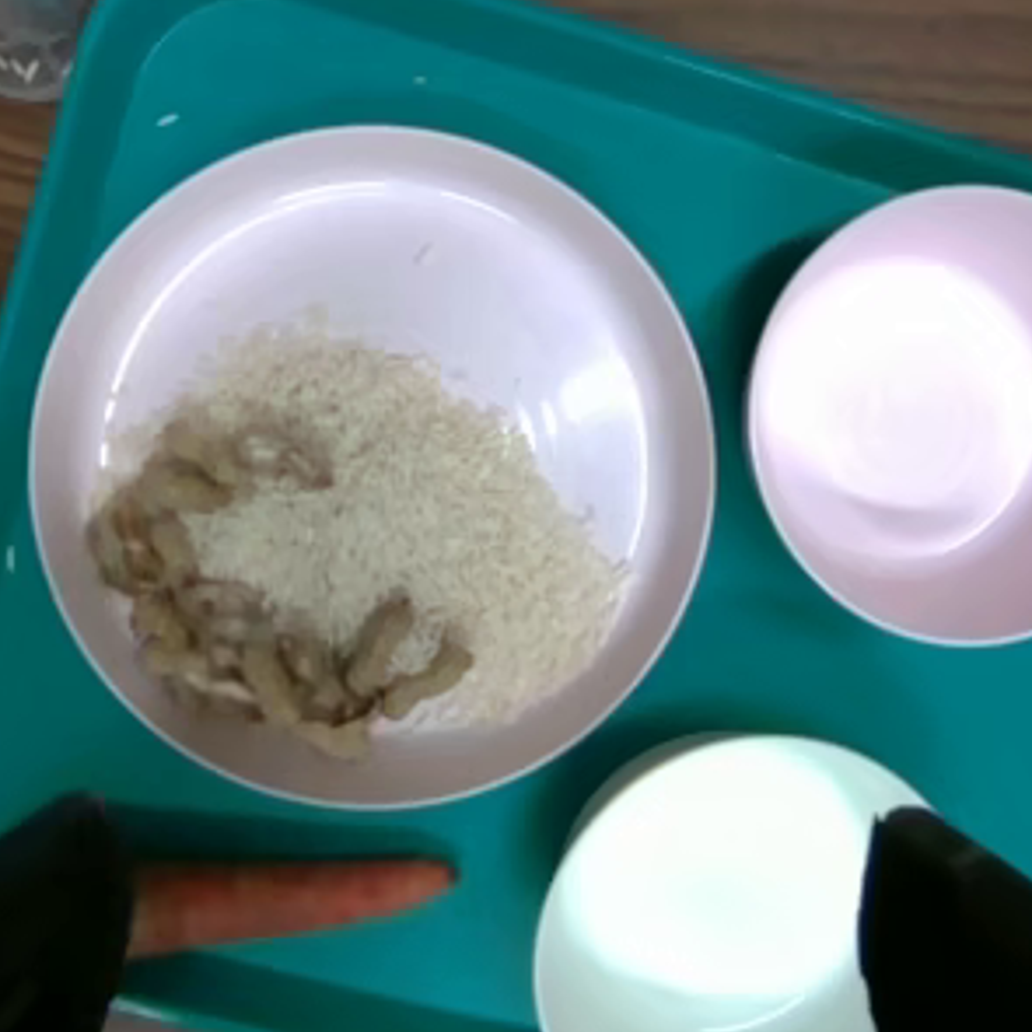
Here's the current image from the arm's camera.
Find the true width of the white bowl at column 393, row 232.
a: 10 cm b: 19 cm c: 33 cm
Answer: b
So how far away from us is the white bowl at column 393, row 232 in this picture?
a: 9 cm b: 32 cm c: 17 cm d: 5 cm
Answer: b
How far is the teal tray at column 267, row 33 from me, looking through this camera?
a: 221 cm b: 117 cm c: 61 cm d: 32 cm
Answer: d
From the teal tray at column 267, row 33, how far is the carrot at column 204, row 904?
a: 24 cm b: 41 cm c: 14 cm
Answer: a
